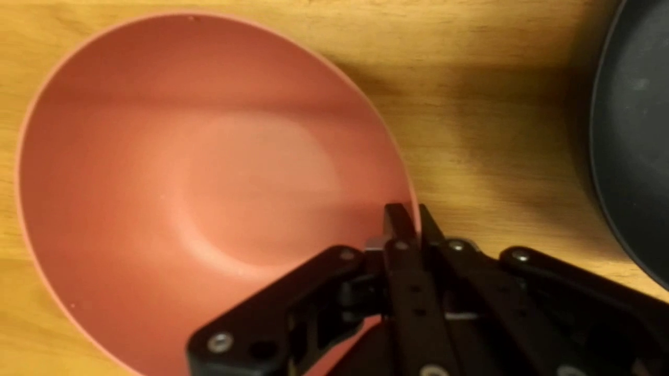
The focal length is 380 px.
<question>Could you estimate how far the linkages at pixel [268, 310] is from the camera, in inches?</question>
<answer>Around 3.7 in.</answer>
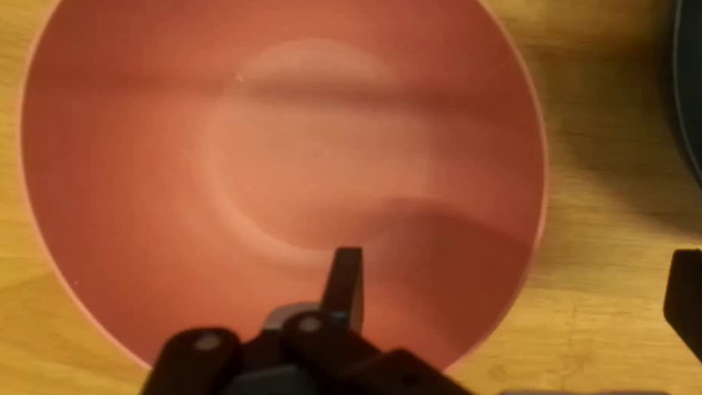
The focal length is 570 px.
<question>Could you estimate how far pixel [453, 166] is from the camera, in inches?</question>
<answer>Around 8.8 in.</answer>
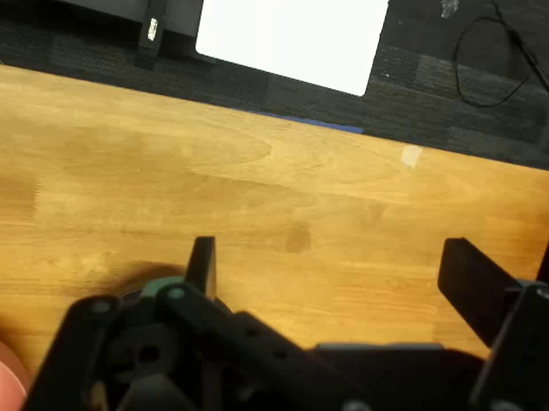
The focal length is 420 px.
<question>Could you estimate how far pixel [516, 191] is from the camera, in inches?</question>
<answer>Around 22.3 in.</answer>
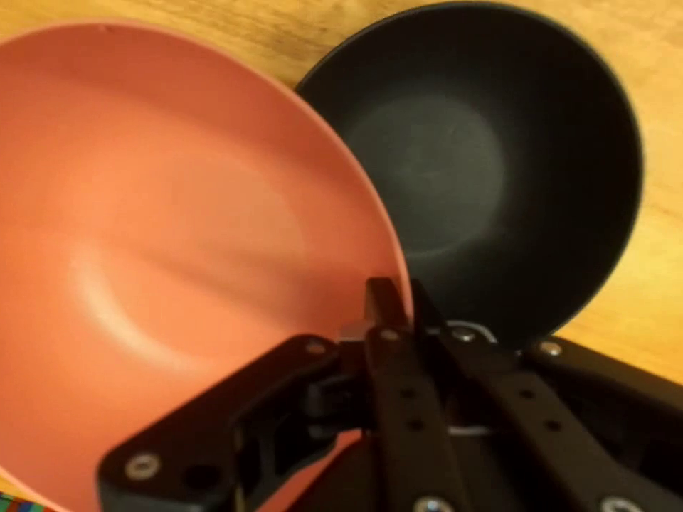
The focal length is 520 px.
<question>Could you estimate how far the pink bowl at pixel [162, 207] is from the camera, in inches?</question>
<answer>Around 7.9 in.</answer>
